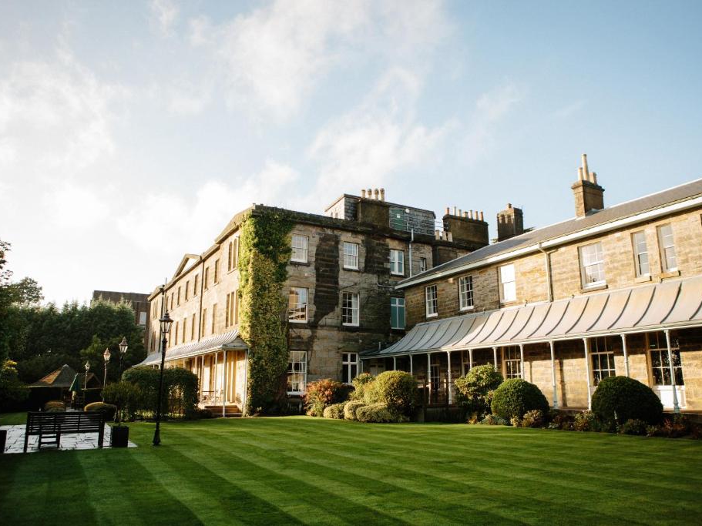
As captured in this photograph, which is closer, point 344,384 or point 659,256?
point 659,256

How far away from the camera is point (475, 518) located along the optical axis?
20.0ft

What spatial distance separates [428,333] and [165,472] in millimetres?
18628

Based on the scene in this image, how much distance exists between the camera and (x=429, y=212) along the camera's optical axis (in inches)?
1455

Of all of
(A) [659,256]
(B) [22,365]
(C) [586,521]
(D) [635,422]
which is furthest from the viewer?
(B) [22,365]

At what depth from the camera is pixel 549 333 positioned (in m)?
18.9

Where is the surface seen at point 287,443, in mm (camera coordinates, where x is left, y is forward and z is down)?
(1585, 13243, 4557)

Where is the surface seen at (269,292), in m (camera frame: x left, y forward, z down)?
(4.19, 27.11, 1.51)

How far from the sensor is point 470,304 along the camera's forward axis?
25.3 meters

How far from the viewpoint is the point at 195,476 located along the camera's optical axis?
9052 mm

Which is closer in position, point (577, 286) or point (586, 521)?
point (586, 521)

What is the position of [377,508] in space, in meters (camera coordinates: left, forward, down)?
(-0.33, 6.63, 3.11)

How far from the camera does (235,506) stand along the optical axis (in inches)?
271

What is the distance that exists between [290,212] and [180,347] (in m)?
14.9

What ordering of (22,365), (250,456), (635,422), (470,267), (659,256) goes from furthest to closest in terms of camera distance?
1. (22,365)
2. (470,267)
3. (659,256)
4. (635,422)
5. (250,456)

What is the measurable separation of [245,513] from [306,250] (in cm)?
2289

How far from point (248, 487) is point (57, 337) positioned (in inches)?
2101

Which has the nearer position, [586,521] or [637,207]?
[586,521]

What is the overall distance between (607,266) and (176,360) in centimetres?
2653

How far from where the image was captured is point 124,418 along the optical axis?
21698 mm

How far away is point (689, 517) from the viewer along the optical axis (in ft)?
19.6

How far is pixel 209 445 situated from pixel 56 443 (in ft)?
13.4

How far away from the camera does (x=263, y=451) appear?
1181cm
